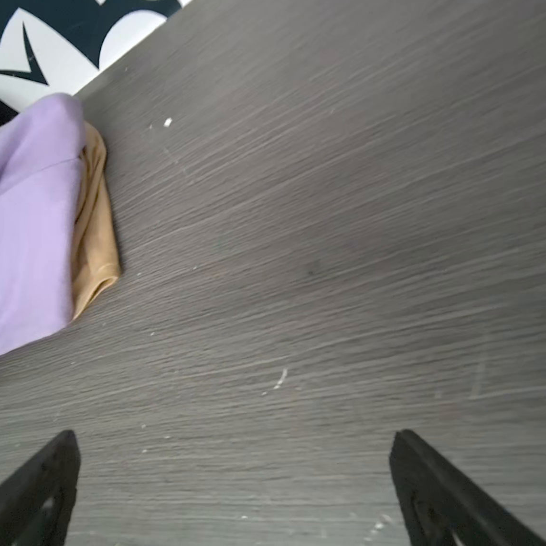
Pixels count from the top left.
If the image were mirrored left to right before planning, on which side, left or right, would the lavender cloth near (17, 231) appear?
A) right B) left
A

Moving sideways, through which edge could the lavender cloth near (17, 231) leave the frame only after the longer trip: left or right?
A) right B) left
A

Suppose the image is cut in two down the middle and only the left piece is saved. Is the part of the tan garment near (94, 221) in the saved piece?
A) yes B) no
A

